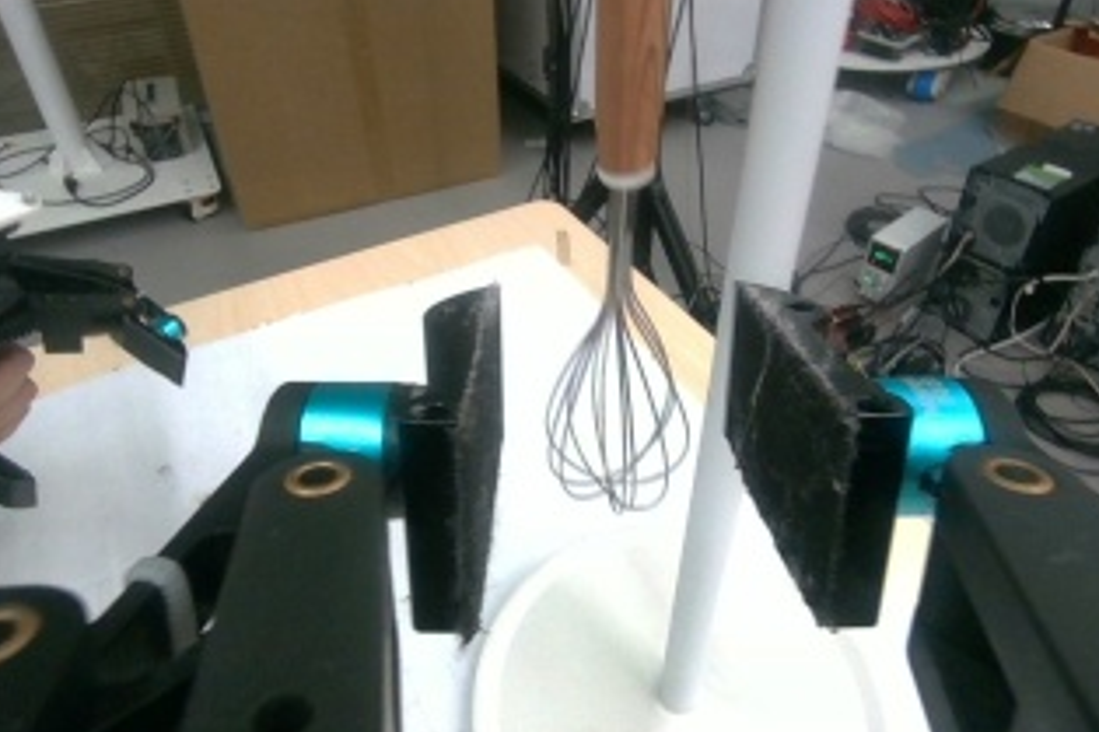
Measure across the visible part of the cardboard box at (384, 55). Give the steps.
Real size ≈ 72.6 cm
Opposite edges: (201, 65), (495, 50)
Apparent size = sqrt((495 - 201)^2 + (65 - 50)^2) = 294 px
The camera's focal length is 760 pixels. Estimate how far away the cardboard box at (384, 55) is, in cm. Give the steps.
Depth = focal length * real size / apparent size = 760 * 72.6 / 294 = 187.7 cm
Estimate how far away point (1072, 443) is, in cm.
136.7
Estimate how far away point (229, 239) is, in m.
1.947
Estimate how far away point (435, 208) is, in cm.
205.8
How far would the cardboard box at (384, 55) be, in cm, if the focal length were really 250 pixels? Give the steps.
Depth = focal length * real size / apparent size = 250 * 72.6 / 294 = 61.7 cm
